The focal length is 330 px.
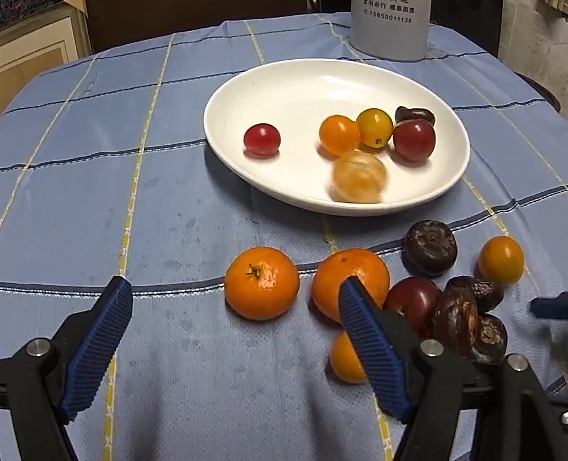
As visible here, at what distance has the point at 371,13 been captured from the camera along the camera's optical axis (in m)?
0.419

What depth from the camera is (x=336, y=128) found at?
27.1 centimetres

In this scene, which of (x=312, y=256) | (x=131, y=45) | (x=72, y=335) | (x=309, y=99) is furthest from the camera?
(x=131, y=45)

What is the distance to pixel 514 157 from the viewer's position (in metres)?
0.306

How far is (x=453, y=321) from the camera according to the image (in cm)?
14.7

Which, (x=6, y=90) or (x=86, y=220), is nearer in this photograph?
(x=86, y=220)

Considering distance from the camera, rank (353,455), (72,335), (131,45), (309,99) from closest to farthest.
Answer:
1. (72,335)
2. (353,455)
3. (309,99)
4. (131,45)

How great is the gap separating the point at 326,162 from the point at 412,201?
9.7 cm

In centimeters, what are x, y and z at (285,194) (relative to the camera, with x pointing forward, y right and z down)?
(21.7, 0.1, -2.4)

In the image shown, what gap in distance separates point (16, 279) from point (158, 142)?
200 mm

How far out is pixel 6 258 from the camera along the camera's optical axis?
0.216 metres

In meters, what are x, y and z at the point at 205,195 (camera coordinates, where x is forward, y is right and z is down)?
(0.269, -0.066, -0.029)

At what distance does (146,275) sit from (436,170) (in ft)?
0.845

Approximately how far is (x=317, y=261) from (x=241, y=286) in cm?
6.9

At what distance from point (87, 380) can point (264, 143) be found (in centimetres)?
23.3

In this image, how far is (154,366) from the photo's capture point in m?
0.178

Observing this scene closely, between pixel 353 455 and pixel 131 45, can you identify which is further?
pixel 131 45

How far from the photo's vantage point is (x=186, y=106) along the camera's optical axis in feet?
1.198

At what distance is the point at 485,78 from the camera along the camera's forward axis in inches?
16.66

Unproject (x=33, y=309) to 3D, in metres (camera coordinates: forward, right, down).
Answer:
(0.192, -0.185, 0.066)

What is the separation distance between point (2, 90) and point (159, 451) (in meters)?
1.375

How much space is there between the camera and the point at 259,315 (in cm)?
18.5

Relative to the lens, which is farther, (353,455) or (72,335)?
(353,455)
